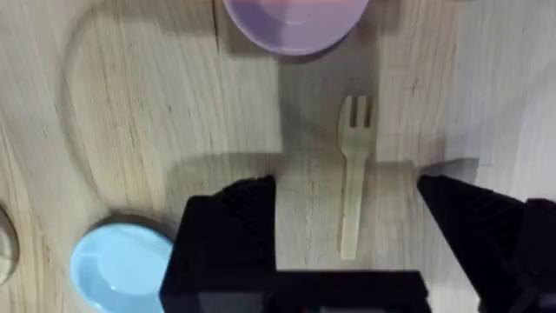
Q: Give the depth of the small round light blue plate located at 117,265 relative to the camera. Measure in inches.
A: I'd estimate 8.8 in.
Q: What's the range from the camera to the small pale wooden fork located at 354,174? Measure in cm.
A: 20.4 cm or so.
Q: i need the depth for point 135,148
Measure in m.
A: It's about 0.200 m away.
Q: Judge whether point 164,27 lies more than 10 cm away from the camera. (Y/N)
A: Y
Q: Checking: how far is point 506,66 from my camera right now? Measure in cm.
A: About 18.6 cm from the camera.
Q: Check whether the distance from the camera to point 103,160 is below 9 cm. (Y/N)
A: N
